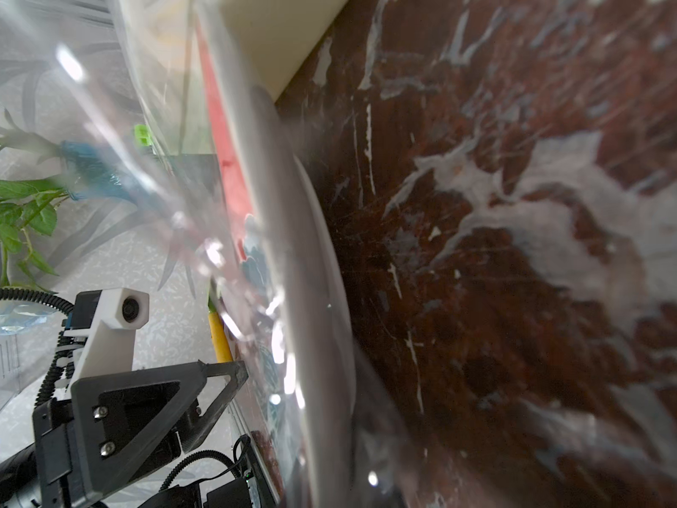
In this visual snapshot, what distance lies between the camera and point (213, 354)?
0.651 metres

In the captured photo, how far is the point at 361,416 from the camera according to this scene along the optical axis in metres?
0.092

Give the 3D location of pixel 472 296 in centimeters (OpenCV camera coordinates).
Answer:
(3.8, 1.1, 8.1)

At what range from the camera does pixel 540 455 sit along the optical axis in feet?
0.228

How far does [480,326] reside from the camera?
80mm

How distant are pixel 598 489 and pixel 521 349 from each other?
2.8 cm

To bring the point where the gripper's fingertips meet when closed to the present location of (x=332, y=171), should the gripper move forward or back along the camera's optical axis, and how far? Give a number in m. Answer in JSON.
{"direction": "forward", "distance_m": 0.045}

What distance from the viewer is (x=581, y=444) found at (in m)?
0.062

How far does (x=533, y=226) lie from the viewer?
0.066 meters

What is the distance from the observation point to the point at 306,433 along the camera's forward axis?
0.082 meters

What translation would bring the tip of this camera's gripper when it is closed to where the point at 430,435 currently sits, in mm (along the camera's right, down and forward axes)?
(32, 9, 6)

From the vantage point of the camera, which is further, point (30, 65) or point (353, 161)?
point (30, 65)

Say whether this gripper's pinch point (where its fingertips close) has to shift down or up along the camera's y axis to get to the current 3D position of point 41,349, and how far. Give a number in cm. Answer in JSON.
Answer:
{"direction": "down", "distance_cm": 10.9}

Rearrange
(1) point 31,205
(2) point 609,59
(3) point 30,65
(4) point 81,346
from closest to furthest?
(2) point 609,59 < (4) point 81,346 < (1) point 31,205 < (3) point 30,65

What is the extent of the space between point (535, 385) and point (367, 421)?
4.8 cm

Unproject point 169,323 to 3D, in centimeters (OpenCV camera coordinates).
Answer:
(-36.3, 14.0, 61.1)

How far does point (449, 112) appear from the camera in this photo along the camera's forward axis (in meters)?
0.081

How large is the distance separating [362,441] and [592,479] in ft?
0.169

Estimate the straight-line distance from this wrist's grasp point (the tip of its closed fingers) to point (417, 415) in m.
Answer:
0.032

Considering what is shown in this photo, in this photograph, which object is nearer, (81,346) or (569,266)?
(569,266)

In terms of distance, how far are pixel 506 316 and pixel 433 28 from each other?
0.256 ft

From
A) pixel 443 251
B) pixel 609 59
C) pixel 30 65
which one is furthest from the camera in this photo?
pixel 30 65

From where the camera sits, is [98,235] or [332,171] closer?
[332,171]

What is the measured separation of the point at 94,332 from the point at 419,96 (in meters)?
0.274

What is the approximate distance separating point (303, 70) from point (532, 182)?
0.440 ft

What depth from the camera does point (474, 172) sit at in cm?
7.7

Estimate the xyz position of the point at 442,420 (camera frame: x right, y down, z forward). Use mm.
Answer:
(35, 52, 96)
